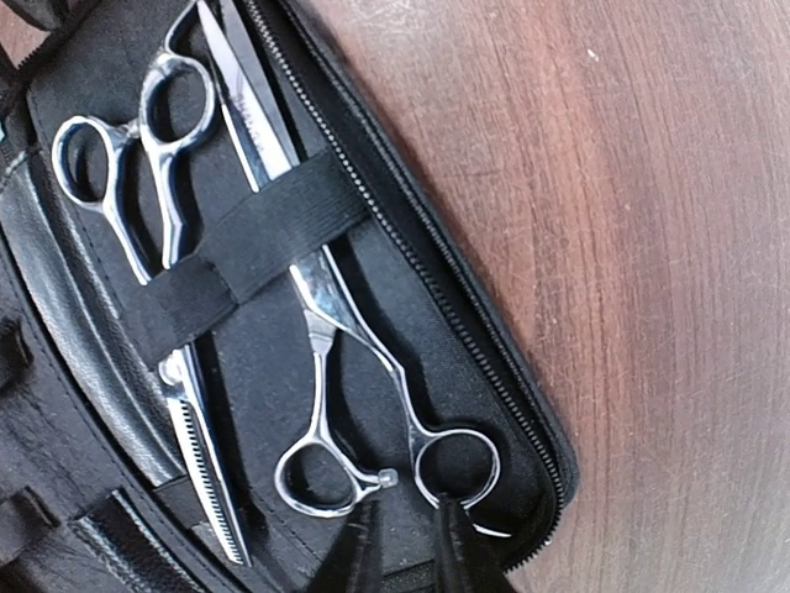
Q1. If the scissors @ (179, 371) were pushed a little toward the right edge of the frame, would it get farther from the centre?
A1. no

Q2. Does the right side of the frame lie nearer to the scissors than the left side does?
A2. no

